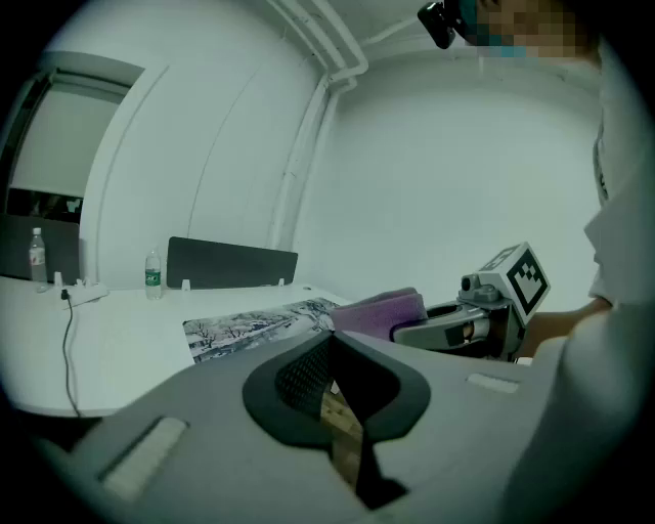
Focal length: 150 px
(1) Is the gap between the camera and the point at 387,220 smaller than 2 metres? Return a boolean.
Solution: true
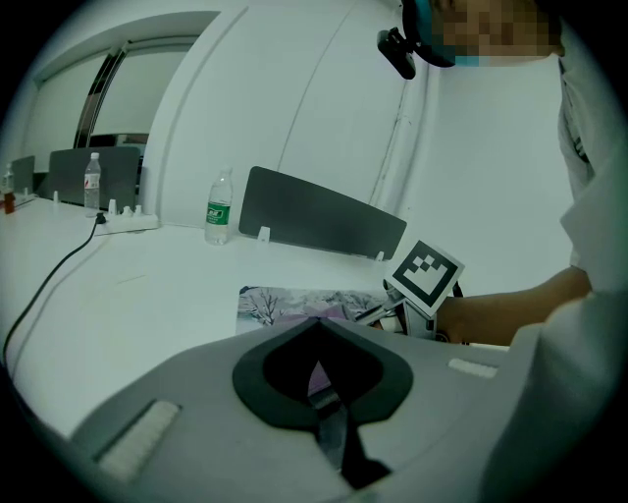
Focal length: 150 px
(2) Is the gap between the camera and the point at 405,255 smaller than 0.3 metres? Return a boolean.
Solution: true
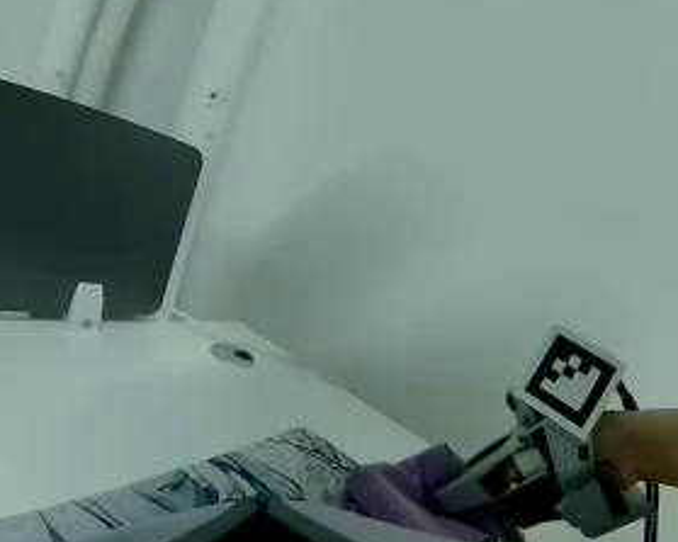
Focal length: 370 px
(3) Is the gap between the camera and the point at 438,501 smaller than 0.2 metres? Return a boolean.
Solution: false
